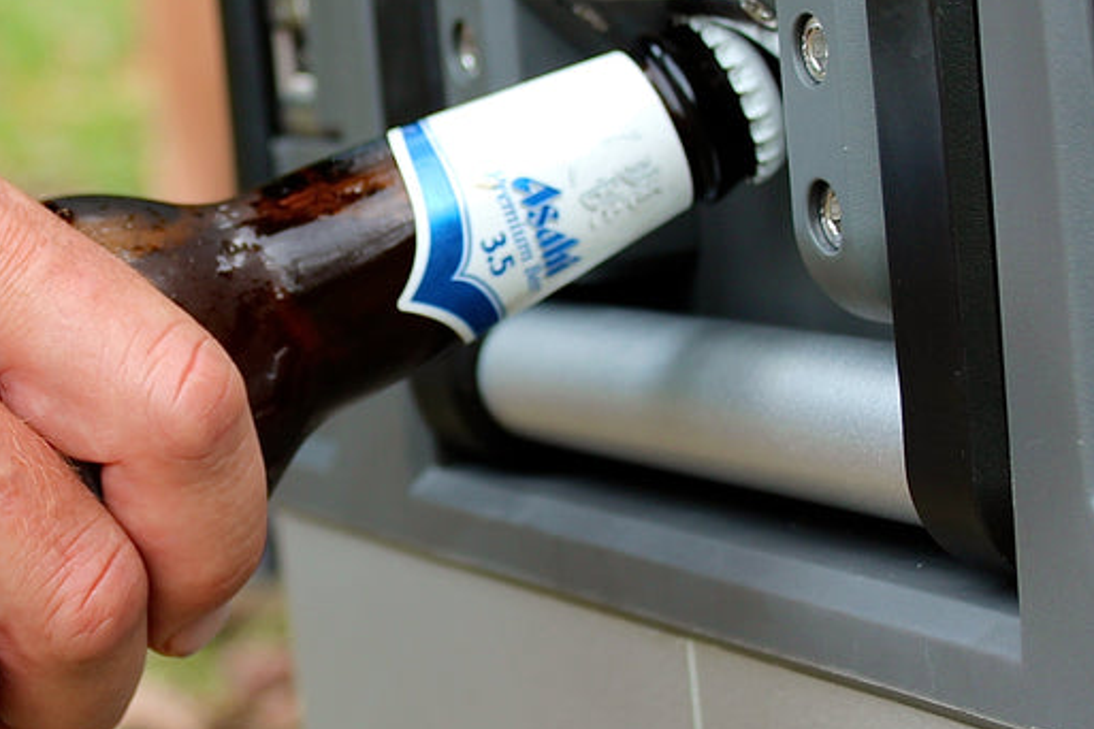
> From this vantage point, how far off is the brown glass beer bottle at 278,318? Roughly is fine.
51 cm
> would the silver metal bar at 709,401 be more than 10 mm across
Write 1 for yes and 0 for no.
1
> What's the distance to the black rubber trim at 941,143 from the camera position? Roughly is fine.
42 cm
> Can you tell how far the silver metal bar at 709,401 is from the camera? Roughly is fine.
48 cm
